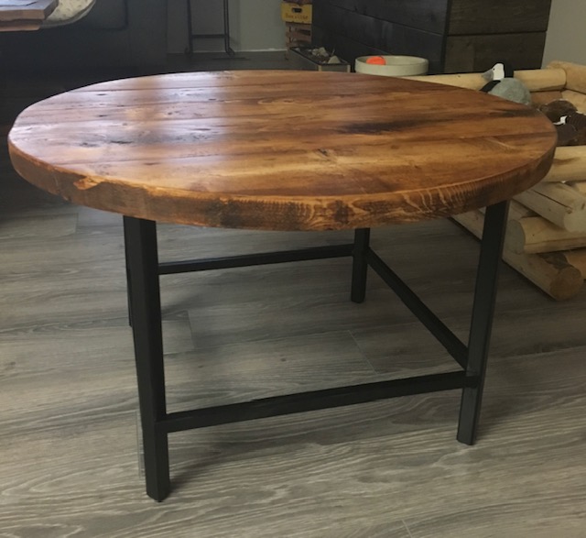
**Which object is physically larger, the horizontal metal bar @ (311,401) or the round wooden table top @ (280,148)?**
The round wooden table top

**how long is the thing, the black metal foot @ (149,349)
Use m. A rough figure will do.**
0.4m

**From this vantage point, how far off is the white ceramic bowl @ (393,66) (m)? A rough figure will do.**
3.1m

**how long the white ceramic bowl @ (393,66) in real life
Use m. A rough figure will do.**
0.2m

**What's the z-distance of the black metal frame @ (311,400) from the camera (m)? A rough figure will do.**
1.6m

